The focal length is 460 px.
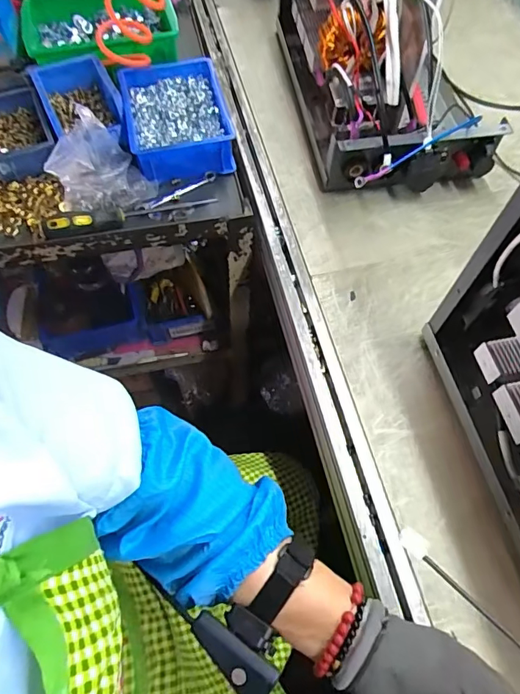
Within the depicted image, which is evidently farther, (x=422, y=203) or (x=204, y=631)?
(x=422, y=203)

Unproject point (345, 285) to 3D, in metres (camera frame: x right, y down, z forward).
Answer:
(0.115, -0.082, 0.612)

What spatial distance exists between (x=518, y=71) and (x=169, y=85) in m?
0.701

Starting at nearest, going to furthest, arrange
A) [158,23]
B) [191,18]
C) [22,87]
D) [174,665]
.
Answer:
[174,665] < [22,87] < [158,23] < [191,18]

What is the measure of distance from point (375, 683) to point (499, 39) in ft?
3.637

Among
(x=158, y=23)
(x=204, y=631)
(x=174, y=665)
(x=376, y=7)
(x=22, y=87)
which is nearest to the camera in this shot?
(x=204, y=631)

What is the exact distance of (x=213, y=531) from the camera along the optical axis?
334 mm

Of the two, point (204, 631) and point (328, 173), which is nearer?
point (204, 631)

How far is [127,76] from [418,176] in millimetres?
474

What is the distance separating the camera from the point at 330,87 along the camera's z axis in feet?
2.226

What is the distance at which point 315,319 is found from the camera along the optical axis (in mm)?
594

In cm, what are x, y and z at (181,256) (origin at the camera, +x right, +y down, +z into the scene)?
(-16.5, -19.1, 96.2)

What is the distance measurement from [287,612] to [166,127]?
661mm

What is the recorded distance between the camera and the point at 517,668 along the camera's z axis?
0.413m

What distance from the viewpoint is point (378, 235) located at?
0.660 metres

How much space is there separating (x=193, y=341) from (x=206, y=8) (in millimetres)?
664

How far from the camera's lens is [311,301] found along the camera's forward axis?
0.604 metres

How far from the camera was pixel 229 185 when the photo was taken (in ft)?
2.231

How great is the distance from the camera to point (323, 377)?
55.7 cm

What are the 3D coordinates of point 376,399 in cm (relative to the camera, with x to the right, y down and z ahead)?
(13.7, 6.1, 53.7)

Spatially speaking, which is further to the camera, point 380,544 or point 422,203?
point 422,203

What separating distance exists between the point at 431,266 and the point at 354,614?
461 millimetres

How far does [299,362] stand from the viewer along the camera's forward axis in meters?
0.562
